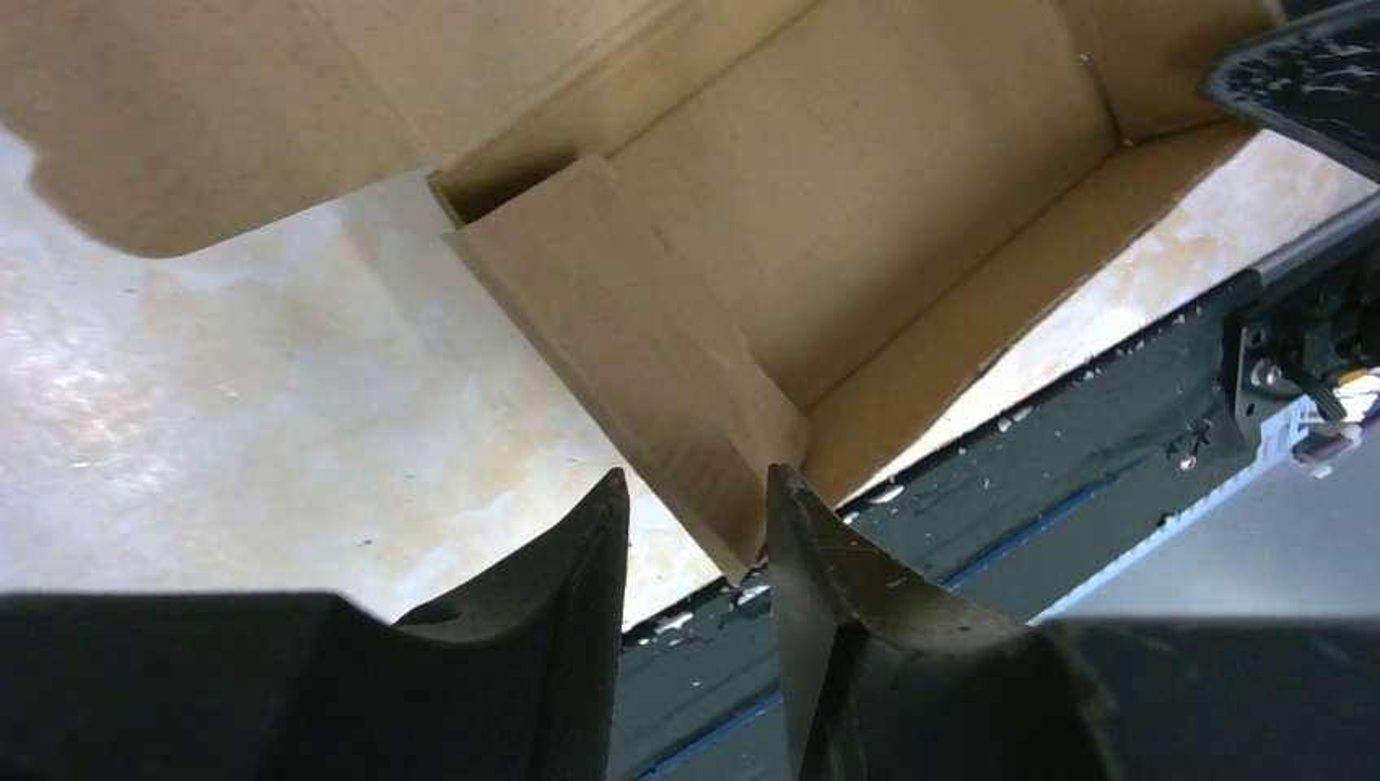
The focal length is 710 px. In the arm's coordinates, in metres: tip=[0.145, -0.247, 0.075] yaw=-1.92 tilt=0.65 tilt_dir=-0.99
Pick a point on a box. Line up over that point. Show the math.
Box: at (783, 194)
Where the gripper would land: (701, 481)
Gap right in the image ≈ 0.049 m
Gap up in the image ≈ 0.053 m
Image right, in the arm's axes = (cos(yaw), sin(yaw)) = (cos(-1.92), sin(-1.92)) = (-0.342, -0.940)
Image up, in the arm's axes = (-sin(yaw), cos(yaw)) = (0.940, -0.342)
Move = gap right × image right + gap up × image up = 0.049 × (-0.342, -0.940) + 0.053 × (0.940, -0.342) = (0.033, -0.064) m
Goal = tip + move = (0.145, -0.247) + (0.033, -0.064) = (0.178, -0.311) m
Distance to move = √(0.033² + (-0.064)²) = 0.072 m
Lined up already (within 0.02 m)? 0.072 ≥ 0.02, so no
